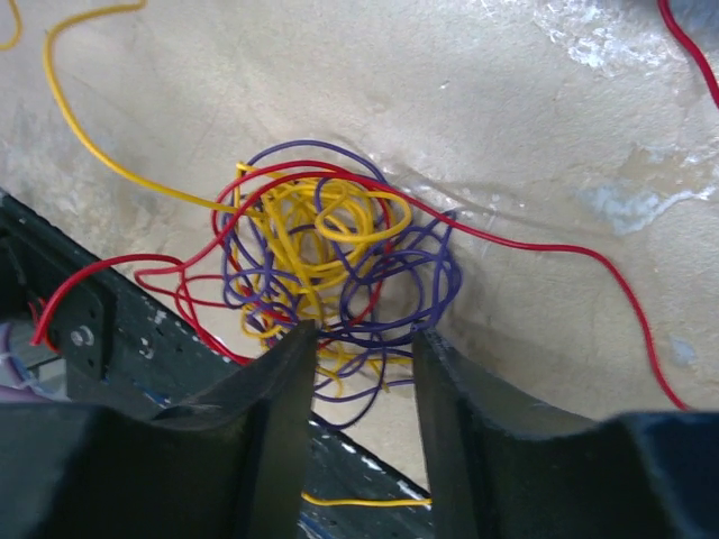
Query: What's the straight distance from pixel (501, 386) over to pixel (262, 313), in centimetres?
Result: about 11.0 cm
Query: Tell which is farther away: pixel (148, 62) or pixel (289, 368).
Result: pixel (148, 62)
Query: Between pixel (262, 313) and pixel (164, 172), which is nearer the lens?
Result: pixel (262, 313)
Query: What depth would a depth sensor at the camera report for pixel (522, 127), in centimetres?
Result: about 13.5 cm
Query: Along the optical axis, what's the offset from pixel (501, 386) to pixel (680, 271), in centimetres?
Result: about 3.7 cm
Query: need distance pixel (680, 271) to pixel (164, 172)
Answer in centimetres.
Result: about 22.1 cm
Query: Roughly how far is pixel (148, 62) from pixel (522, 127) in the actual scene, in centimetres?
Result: about 17.6 cm
